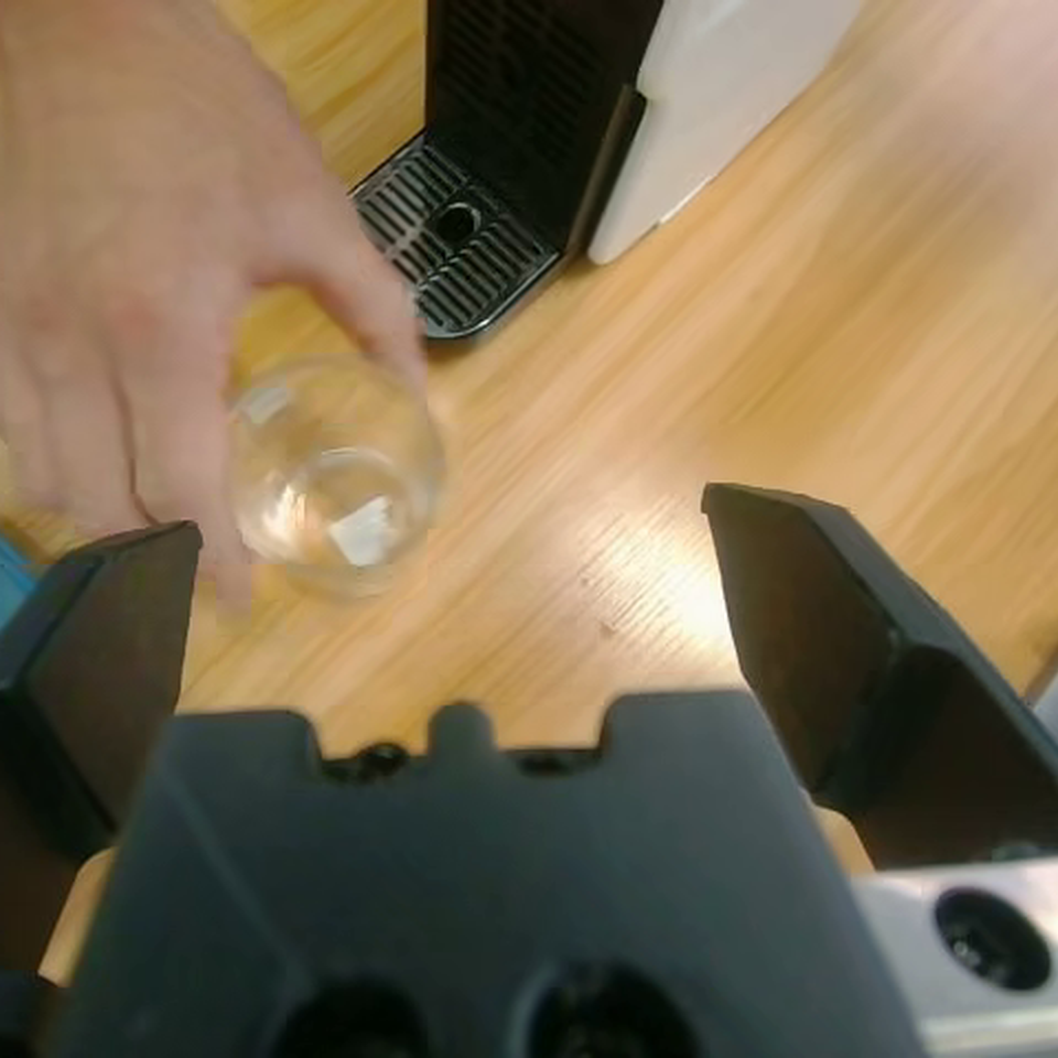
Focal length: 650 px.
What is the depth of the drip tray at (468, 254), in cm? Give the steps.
Actual size ~ 8.4 cm
Edge pixels: (372, 174), (508, 309)
Apparent size = sqrt((508 - 372)**2 + (309 - 174)**2) = 192 px
Distance = focal length * actual size / apparent size = 650 * 8.4 / 192 = 28.4 cm
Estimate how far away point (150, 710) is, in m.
0.096
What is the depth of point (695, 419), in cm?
30.3
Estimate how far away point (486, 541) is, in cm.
28.7
